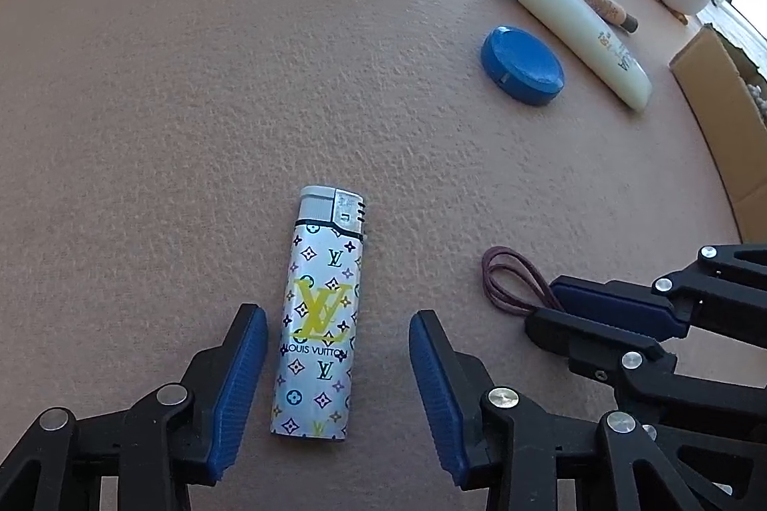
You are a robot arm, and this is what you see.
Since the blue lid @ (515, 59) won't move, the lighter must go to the right in the image to meet it.
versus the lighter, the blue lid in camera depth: farther
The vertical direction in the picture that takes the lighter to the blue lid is up.
